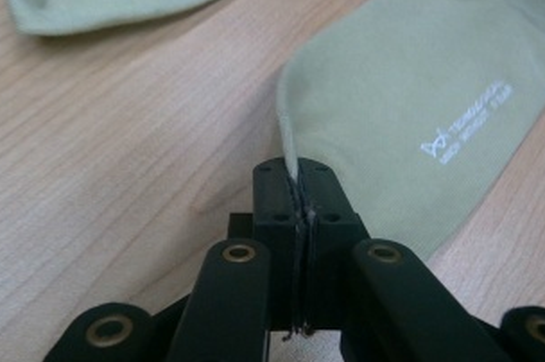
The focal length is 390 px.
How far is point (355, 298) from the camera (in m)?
0.071
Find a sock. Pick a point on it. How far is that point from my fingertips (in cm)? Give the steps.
Where the fingertips would meet: at (286, 205), depth: about 11.4 cm
Sock: at (418, 88), depth: about 12.9 cm
Ahead = object depth - fingertip depth = 12.9 - 11.4 = 1.5 cm
Right of the fingertips: about 4.5 cm
Down from the fingertips: about -3.8 cm
Total distance = sqrt(ahead^2 + right^2 + down^2) = sqrt(1.5^2 + 4.5^2 + (-3.8)^2) = 6.1 cm
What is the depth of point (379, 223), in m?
0.101
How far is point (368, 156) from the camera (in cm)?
11.2
